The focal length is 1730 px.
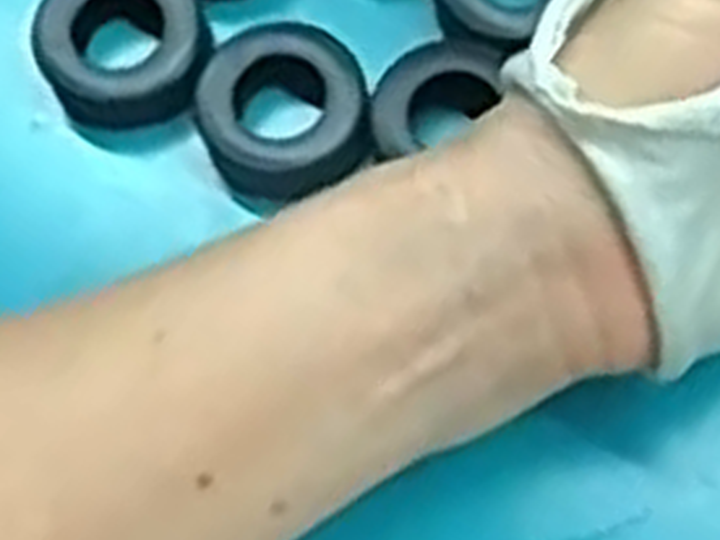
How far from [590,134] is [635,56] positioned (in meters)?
0.02

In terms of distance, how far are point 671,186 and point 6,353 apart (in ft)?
0.41

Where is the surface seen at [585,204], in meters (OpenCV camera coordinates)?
(0.040, -0.012, 0.307)

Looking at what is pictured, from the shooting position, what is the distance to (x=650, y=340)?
32.2 cm

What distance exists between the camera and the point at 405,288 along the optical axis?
313 mm

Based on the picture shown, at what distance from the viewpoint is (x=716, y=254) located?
1.058ft

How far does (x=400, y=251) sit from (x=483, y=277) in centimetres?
1.6

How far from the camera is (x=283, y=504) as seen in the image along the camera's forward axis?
1.062 ft

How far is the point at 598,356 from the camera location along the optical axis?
1.059 feet

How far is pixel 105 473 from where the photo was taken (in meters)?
0.31

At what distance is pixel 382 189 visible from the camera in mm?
320

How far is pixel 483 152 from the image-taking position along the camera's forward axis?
0.31 meters

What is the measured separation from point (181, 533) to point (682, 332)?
0.10 m

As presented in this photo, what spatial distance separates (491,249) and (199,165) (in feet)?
0.35

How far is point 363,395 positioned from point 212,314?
1.22 inches

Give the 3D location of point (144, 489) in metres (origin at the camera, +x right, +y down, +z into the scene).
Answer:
(-0.037, 0.039, 0.316)

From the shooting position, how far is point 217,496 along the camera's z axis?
0.32 meters

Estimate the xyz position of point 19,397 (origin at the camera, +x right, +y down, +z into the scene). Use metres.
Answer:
(-0.059, 0.022, 0.317)
